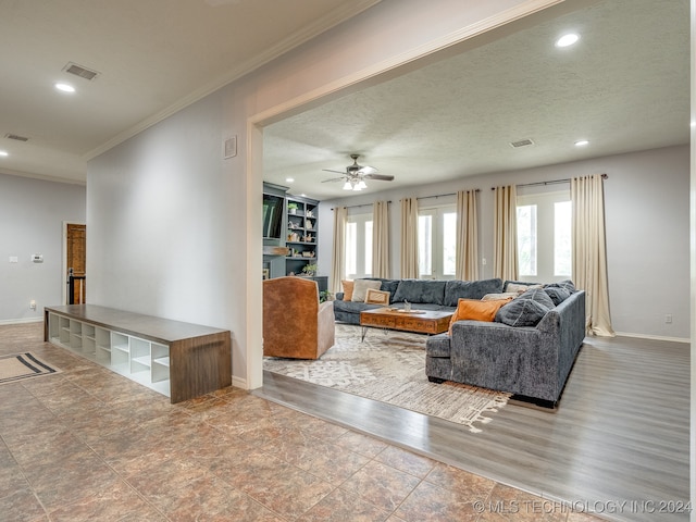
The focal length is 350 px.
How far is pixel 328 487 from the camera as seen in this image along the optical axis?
1747 mm

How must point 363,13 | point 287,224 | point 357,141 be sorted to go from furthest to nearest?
point 287,224, point 357,141, point 363,13

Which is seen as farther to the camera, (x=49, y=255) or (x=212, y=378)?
(x=49, y=255)

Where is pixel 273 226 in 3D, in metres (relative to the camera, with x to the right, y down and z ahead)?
(-1.68, -0.77, 7.84)

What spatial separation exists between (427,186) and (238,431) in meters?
6.52

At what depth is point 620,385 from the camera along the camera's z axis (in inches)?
130

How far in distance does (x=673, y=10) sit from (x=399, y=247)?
5.91 meters

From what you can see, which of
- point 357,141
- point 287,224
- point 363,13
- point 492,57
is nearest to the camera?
point 363,13

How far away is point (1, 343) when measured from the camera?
4.99 metres

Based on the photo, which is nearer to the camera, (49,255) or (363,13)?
(363,13)

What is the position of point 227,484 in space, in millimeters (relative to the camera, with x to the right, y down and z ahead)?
(-614, 1143, 1774)

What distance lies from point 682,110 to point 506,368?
382cm

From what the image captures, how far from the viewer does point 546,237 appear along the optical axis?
630 cm

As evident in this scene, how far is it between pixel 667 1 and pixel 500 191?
14.4ft

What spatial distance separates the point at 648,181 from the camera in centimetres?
542

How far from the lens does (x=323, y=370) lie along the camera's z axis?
147 inches

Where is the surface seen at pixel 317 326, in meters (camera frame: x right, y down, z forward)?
(-0.37, 0.78, 4.11)

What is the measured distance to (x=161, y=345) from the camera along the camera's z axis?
3.17 metres

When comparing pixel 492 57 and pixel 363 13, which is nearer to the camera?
pixel 363 13

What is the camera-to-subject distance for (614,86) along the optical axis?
3461mm

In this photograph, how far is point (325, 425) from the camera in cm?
245

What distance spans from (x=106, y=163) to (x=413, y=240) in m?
5.78

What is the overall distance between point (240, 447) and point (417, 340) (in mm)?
3476
